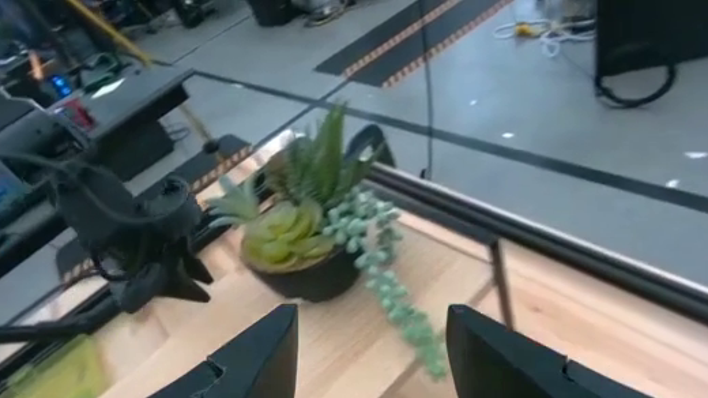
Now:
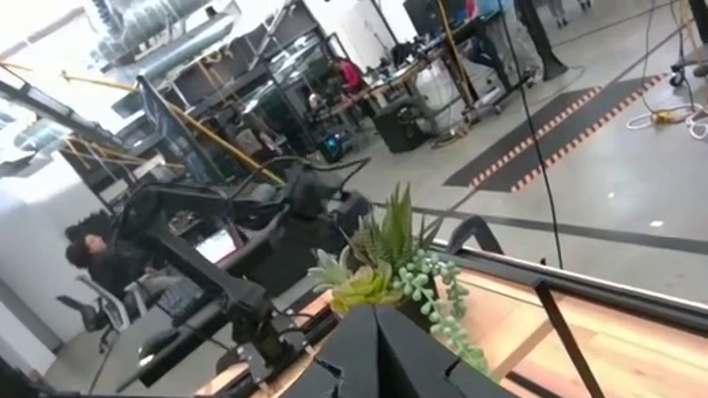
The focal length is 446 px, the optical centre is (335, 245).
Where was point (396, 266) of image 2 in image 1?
[326, 206]
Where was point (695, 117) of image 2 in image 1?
[549, 35]
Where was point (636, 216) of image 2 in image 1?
[492, 126]
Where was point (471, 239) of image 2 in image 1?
[368, 149]
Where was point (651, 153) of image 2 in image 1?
[510, 65]
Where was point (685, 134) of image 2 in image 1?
[539, 50]
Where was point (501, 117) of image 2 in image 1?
[378, 3]
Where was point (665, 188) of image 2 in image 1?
[518, 102]
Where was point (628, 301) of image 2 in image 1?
[528, 237]
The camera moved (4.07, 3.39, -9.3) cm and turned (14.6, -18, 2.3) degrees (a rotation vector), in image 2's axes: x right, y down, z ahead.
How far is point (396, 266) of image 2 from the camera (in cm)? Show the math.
In image 1: (326, 206)
Lens distortion: small
Corrected for the turn = (326, 206) rotated by (-14.6, 18, -2.3) degrees = (472, 320)
Parallax in x = 472 - 396 = 76 px
Pixels from centre = 472 - 335 = 137 px
Depth = (focal length * move right - pixels from centre * move ahead) / parallax = (446 * 4.07 - 137 * (-9.3)) / 76 = (1815.22 - (-1274.1)) / 76 = 3089.32 / 76 = 40.6 cm
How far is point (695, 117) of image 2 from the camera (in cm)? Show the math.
In image 1: (549, 35)
Lens distortion: small
Corrected for the turn = (549, 35) rotated by (-14.6, 18, -2.3) degrees = (717, 120)
Parallax in x = 717 - 695 = 22 px
Pixels from centre = 717 - 335 = 382 px
Depth = (focal length * move right - pixels from centre * move ahead) / parallax = (446 * 4.07 - 382 * (-9.3)) / 22 = (1815.22 - (-3552.6)) / 22 = 5367.82 / 22 = 244.0 cm
